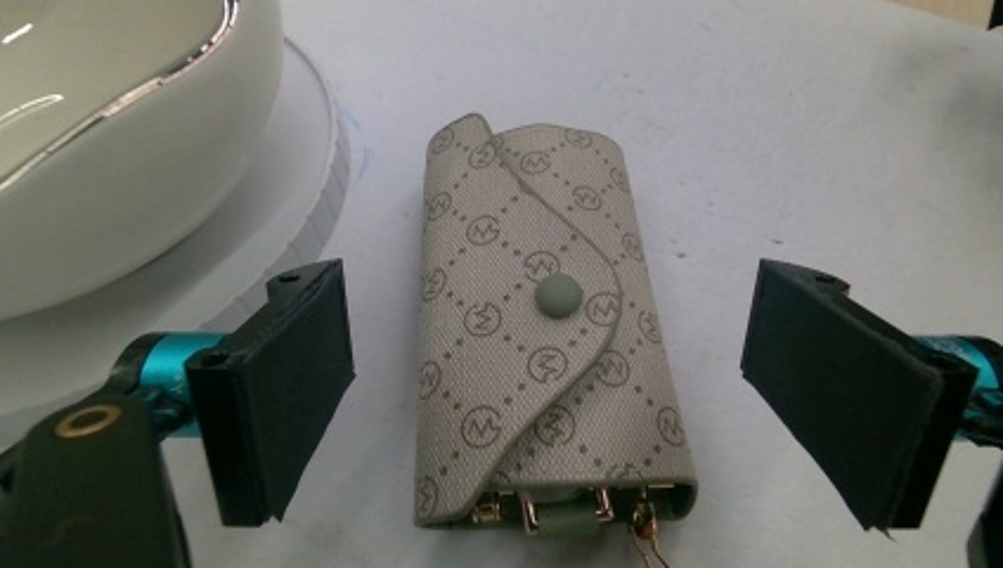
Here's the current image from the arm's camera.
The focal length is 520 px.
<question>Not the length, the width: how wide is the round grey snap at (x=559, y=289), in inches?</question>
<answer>0.4 in</answer>
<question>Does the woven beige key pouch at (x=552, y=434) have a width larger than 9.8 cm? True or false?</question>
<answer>False</answer>
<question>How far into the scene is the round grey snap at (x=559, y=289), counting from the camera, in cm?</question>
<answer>11.5 cm</answer>
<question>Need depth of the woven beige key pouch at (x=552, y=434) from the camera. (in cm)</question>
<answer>10.4 cm</answer>
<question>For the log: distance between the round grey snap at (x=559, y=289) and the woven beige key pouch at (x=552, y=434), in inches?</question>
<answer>1.2 in</answer>
